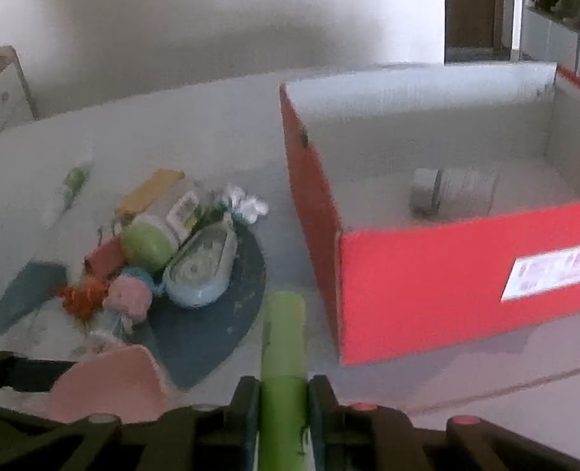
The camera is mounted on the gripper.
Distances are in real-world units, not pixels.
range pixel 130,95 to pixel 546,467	136.6 centimeters
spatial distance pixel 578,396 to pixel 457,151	25.4 centimeters
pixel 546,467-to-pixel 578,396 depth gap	17.2 centimeters
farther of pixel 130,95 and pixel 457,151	pixel 130,95
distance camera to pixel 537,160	43.0 centimeters
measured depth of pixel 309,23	121.2 centimeters
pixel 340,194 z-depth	40.8 centimeters
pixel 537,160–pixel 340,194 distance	21.2 centimeters
